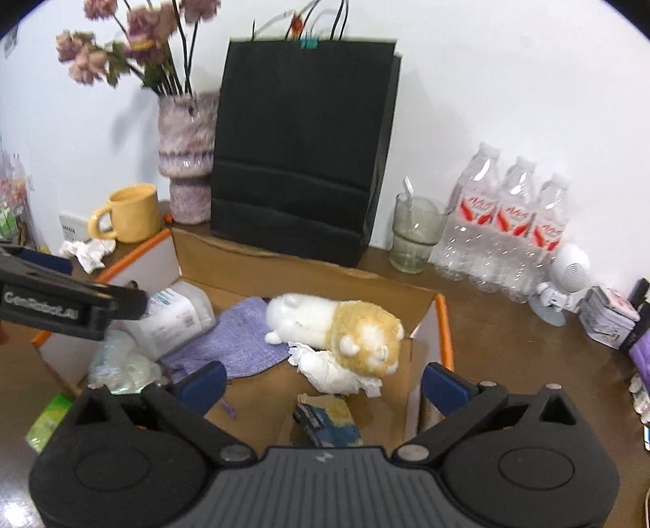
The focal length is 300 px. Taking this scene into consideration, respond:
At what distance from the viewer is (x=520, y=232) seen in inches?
14.95

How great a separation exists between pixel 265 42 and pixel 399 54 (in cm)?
19.7

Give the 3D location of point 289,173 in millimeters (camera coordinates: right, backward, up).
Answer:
(-51, -395, 164)

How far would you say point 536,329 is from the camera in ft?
1.274

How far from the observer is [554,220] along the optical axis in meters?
0.350

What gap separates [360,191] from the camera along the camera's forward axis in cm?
37.0

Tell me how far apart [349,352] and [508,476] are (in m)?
0.177

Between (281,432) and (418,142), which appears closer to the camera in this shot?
(281,432)

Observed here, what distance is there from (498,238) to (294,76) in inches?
14.67

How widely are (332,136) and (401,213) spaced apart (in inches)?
6.12

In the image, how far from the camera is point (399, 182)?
0.463 metres

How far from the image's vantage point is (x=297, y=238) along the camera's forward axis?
0.440 meters

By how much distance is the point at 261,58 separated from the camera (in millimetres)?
319

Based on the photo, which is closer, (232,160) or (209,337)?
(209,337)

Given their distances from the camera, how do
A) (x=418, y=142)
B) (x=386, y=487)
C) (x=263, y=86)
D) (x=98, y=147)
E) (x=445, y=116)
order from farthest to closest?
(x=98, y=147), (x=418, y=142), (x=445, y=116), (x=263, y=86), (x=386, y=487)

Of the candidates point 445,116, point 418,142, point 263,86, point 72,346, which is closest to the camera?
point 72,346

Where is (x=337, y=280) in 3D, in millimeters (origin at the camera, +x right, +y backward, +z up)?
(12, -318, 12)

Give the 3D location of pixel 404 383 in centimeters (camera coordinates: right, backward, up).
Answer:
(7.7, -28.6, -9.1)

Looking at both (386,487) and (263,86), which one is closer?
(386,487)

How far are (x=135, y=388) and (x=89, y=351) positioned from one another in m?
0.095

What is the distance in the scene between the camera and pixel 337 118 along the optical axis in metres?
0.333

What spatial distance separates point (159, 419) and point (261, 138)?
0.402m

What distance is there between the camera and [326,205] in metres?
0.400
